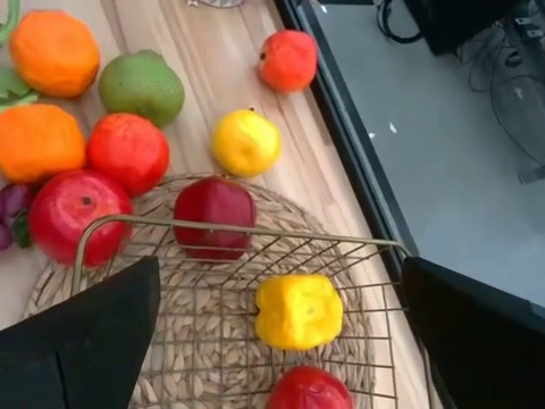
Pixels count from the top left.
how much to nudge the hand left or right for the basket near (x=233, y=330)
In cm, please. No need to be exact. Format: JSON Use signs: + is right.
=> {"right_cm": -3}
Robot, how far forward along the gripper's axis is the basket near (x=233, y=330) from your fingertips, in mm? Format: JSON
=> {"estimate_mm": 213}
